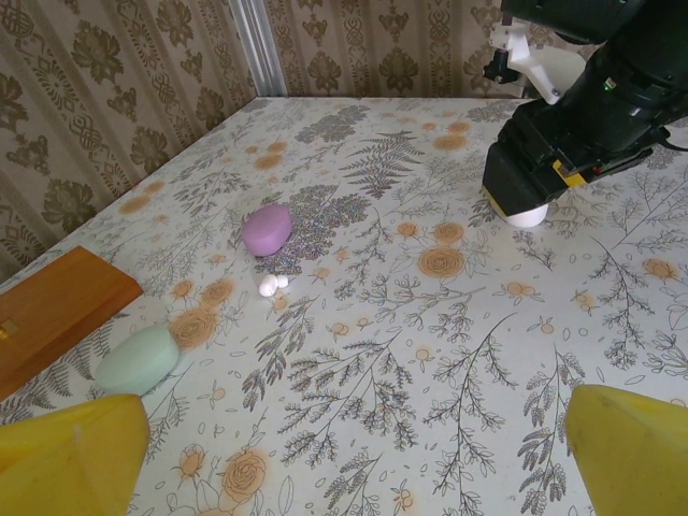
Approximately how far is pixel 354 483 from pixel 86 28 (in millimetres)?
592

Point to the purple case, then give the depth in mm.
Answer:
[267,228], 404 mm

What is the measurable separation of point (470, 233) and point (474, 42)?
0.373 m

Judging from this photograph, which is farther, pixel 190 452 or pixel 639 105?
pixel 190 452

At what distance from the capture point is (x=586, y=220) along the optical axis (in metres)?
0.368

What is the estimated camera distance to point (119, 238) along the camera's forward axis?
486mm

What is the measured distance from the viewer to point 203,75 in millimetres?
678

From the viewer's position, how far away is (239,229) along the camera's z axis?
456mm

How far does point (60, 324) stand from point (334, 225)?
264mm

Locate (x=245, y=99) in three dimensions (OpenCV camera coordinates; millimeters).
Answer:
(-188, -294, 770)

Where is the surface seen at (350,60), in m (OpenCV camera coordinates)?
(0.006, -0.336, 0.709)

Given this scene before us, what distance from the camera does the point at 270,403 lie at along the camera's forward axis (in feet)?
0.945

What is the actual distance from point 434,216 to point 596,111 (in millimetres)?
173

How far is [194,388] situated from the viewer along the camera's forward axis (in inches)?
12.13

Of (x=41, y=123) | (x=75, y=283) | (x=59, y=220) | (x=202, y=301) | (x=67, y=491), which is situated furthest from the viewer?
(x=59, y=220)

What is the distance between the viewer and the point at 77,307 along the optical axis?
14.80 inches

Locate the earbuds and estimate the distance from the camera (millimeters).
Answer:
(271, 284), 369 millimeters

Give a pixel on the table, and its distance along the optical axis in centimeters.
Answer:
[452,356], 29.0 centimeters

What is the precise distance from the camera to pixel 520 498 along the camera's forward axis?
0.218 m

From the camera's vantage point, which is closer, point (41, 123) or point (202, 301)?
point (202, 301)
